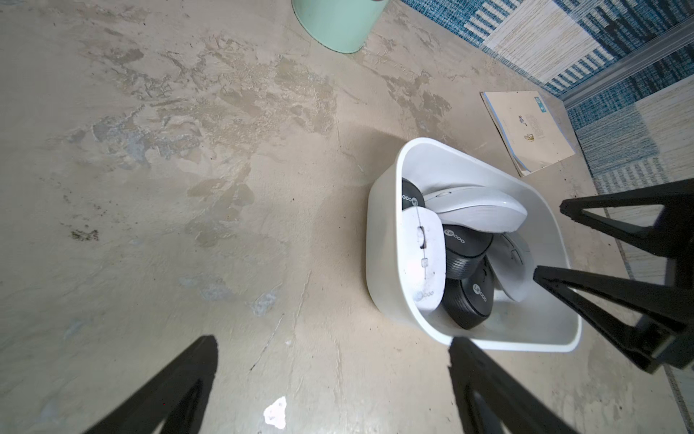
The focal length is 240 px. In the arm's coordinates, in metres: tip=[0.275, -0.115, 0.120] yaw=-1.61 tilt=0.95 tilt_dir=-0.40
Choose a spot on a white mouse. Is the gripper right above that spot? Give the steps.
White mouse: at (480, 208)
Where the gripper would land: (274, 334)
Offset right in the picture ≈ 0.172 m
Offset up in the picture ≈ 0.101 m
Picture right, in the arm's axes = (cos(yaw), sin(yaw)) = (cos(-1.61), sin(-1.61)) = (-0.039, -0.999)
Picture up, in the arm's axes = (-sin(yaw), cos(yaw)) = (0.999, -0.039)
Move = offset right × picture right + offset up × picture up = 0.172 × (-0.039, -0.999) + 0.101 × (0.999, -0.039) = (0.094, -0.176) m
New position = tip + move = (0.275, -0.115) + (0.094, -0.176) = (0.369, -0.291) m
Distance to move = √(0.094² + (-0.176)²) = 0.200 m
Lined up (within 0.02 m)? 0.200 ≥ 0.02, so no
